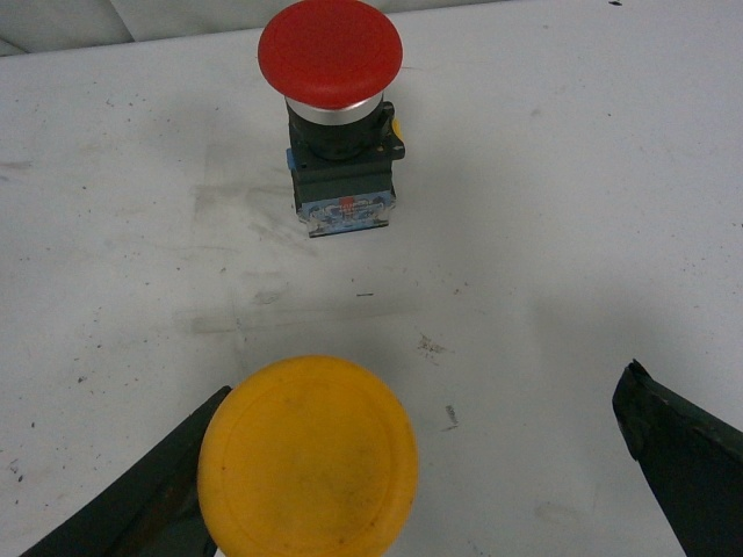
Give a pixel on the red-capped button, and its distance along the optical axis in centimetres.
[331, 52], 12 cm
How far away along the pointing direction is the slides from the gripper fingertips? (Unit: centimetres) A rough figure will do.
I can't see the slides here.
Point to a yellow button, then give the depth in centimetres.
[308, 456], 7 cm
